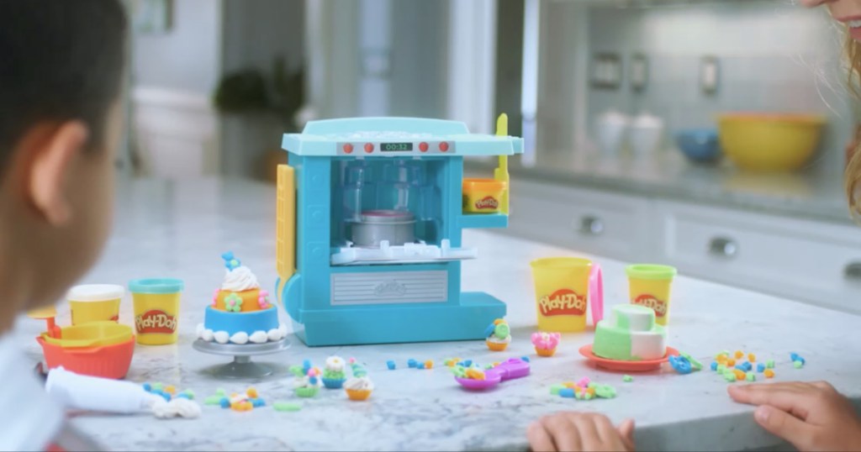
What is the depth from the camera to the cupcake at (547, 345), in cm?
194.2
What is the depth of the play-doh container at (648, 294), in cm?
207.4
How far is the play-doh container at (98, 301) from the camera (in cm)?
195.6
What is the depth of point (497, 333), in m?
1.969
